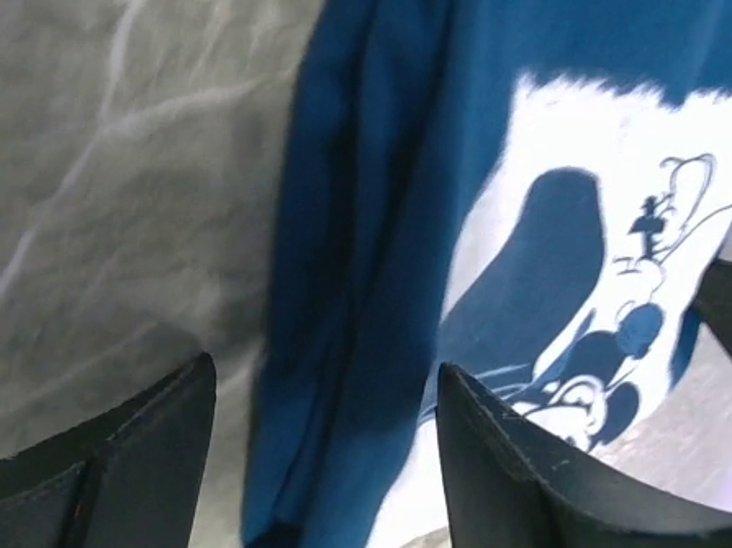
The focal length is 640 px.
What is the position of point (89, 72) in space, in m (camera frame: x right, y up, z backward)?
(-0.045, 0.033, -0.104)

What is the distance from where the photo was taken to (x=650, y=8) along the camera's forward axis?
14.4cm

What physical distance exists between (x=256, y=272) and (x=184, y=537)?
5.8 centimetres

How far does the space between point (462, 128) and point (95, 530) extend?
90 millimetres

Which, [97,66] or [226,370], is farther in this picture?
[226,370]

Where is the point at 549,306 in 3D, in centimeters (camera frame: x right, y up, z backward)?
(5.1, -0.9, -17.9)

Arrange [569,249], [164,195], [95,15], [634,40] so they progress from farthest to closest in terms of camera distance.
1. [569,249]
2. [634,40]
3. [164,195]
4. [95,15]

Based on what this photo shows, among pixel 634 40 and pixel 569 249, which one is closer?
pixel 634 40

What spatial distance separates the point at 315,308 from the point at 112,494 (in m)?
0.075

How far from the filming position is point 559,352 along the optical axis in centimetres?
20.1

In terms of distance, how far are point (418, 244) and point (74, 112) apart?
0.068m

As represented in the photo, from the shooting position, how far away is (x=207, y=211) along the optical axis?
13.0cm

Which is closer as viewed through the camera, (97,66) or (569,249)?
(97,66)

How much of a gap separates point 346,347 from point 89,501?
7.7cm

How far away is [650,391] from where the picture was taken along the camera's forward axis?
0.863 ft

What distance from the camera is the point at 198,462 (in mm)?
132

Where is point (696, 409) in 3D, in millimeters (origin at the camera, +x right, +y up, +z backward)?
(244, -101, -473)

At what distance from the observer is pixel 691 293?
0.254 m

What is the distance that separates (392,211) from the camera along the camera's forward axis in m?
0.133

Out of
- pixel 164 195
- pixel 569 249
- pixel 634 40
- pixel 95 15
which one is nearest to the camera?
pixel 95 15

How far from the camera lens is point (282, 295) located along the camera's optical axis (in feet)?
0.497

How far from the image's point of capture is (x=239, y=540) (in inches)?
7.50

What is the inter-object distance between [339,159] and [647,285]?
134 millimetres
